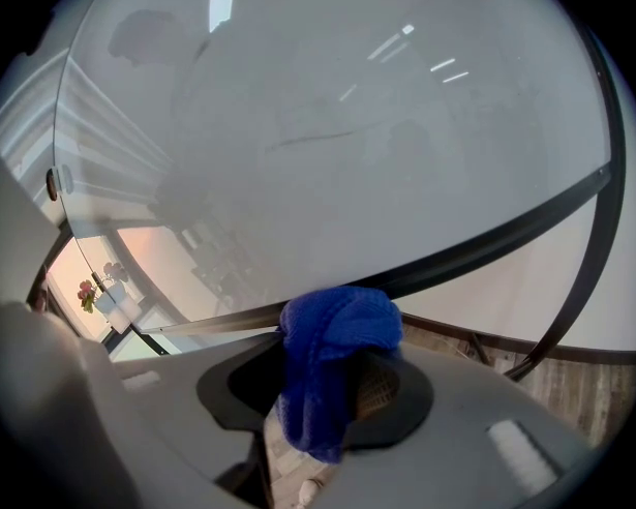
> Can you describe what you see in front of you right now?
I see a bunched-up cloth held in a gripper in front of a large glossy whiteboard with a dark frame, with a potted flowering plant off to the left and a wood-look floor below.
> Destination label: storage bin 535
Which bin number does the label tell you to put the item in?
The label says it should go in storage bin 535.
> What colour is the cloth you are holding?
Deep blue.
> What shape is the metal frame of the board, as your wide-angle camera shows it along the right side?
It looks curved, bending like an arc.
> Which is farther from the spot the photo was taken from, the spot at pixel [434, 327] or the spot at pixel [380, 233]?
the spot at pixel [434, 327]
